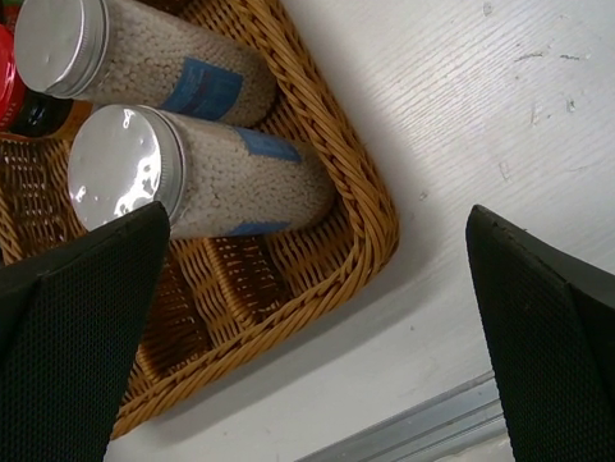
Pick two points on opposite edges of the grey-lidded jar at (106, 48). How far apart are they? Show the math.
Physical size ≈ 15.4 cm
Edge pixels: (17, 23), (273, 97)
Size in the image = sqrt((273 - 17)^2 + (97 - 23)^2) = 266 px
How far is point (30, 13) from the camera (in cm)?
24.3
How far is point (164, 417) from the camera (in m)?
0.390
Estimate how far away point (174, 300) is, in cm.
36.9
